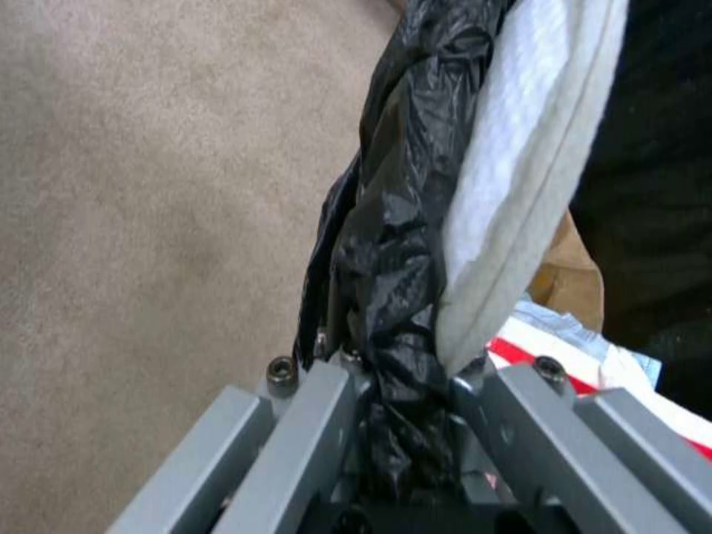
- nearest to cam (the glossy black plastic bag liner at (386,245)|the point at (142,374)): the glossy black plastic bag liner at (386,245)
- true distance the point at (193,302) to the point at (101,178): 202 mm
- range to the point at (175,324): 510 mm
- Euclidean distance the point at (175,324) to the point at (274,90): 479 mm
